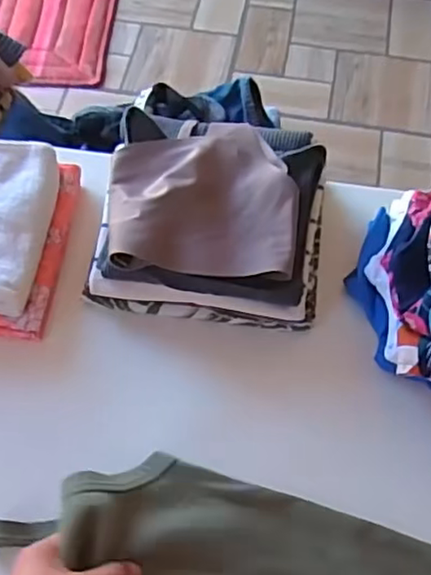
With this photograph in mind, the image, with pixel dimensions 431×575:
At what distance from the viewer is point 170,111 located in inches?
37.77

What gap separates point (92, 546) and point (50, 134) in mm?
745

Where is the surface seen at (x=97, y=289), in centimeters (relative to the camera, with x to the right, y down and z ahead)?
(-11.5, 0.3, 60.7)

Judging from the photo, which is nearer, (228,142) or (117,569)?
(117,569)

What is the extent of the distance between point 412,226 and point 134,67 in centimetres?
150.3

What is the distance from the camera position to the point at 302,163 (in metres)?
0.615

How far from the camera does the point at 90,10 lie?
2047 mm

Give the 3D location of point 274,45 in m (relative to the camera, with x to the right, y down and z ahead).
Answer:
(0.179, -0.723, 1.958)

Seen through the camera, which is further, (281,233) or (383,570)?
(281,233)

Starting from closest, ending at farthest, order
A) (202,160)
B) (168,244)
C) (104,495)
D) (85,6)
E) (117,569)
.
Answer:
(117,569), (104,495), (168,244), (202,160), (85,6)

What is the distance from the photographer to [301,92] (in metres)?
1.877

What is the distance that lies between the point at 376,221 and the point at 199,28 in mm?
1528

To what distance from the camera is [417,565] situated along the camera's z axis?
1.656 ft

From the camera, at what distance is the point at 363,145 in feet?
5.913

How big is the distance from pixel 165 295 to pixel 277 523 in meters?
0.233

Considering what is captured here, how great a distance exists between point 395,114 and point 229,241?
55.80 inches

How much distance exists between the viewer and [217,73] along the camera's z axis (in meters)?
1.888

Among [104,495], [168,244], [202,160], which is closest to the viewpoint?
[104,495]

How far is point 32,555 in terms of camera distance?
42.7 centimetres

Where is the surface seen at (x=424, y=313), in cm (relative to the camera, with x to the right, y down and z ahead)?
(18.2, 2.4, 54.2)

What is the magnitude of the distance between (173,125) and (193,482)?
14.39 inches

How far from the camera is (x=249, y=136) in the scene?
0.641 metres
